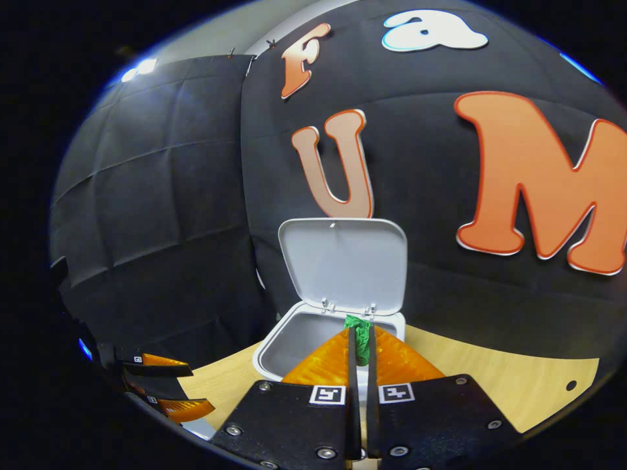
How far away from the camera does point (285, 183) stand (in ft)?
2.26

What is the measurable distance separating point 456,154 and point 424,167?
0.223 feet

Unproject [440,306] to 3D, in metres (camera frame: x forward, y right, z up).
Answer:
(0.399, 0.288, -0.191)

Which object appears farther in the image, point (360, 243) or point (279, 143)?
point (279, 143)

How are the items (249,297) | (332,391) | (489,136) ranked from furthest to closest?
(249,297) → (489,136) → (332,391)

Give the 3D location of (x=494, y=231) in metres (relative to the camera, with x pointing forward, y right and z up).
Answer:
(0.254, 0.296, 0.009)

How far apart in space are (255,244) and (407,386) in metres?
0.92

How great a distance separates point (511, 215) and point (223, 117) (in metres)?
1.06

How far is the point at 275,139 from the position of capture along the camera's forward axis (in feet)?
2.15

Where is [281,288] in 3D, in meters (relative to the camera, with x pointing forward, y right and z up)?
(0.916, -0.152, -0.268)

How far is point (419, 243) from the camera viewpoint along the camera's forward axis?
390 mm

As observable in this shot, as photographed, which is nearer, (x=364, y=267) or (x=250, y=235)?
(x=364, y=267)

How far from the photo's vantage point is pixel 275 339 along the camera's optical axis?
0.31 metres

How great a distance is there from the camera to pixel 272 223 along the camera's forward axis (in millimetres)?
821

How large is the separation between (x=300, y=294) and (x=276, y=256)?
0.46 meters

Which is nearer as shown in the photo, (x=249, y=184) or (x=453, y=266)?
(x=453, y=266)

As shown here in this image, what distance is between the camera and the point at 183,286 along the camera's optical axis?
0.68 m

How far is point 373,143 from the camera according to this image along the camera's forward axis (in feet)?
1.26

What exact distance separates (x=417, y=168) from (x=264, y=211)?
63.2 centimetres

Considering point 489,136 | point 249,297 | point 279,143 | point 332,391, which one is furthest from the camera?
point 249,297

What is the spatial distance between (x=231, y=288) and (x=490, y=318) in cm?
91.1

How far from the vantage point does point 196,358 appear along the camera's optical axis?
658 mm

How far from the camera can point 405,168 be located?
35.1cm
